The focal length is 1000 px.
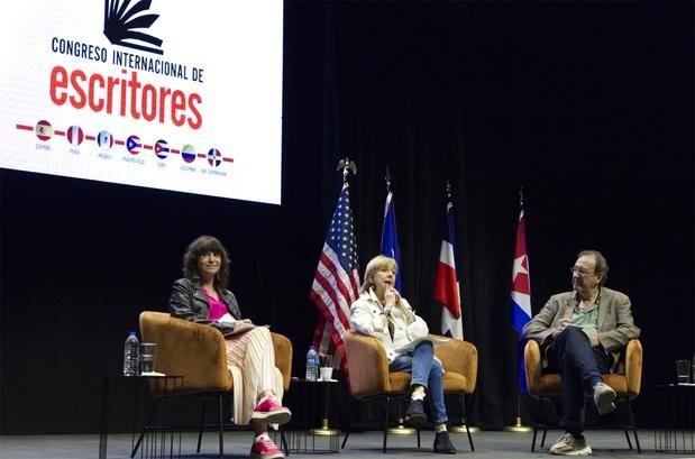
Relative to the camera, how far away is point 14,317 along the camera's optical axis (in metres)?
5.50

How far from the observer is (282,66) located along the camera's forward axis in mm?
6316

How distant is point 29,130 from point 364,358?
2.08 meters

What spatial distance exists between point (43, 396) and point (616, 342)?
3.08 m

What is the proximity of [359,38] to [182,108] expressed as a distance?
1619 millimetres

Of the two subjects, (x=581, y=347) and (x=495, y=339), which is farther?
(x=495, y=339)

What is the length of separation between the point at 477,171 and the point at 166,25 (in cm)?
252

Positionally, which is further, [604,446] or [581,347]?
[604,446]

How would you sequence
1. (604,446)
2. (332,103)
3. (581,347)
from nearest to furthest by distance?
(581,347) → (604,446) → (332,103)

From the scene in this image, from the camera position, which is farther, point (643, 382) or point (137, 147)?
point (643, 382)

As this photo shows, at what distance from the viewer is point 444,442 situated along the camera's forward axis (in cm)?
460

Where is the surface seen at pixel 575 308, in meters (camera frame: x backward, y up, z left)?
(-5.03, -0.39, -1.14)

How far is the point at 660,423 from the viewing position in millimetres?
7164

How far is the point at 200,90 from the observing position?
585cm

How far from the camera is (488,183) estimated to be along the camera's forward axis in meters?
7.19

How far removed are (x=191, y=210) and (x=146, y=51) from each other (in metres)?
1.04

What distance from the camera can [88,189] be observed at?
578 cm

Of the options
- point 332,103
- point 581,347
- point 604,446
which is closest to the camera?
point 581,347

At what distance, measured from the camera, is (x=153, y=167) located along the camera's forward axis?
557cm

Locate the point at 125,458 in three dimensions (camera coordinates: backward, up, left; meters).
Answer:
(-4.17, -0.95, 0.93)

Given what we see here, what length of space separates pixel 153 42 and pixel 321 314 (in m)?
1.92

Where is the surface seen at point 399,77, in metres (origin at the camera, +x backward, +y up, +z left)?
(-6.92, 1.05, -0.36)

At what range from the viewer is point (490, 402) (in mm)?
6750
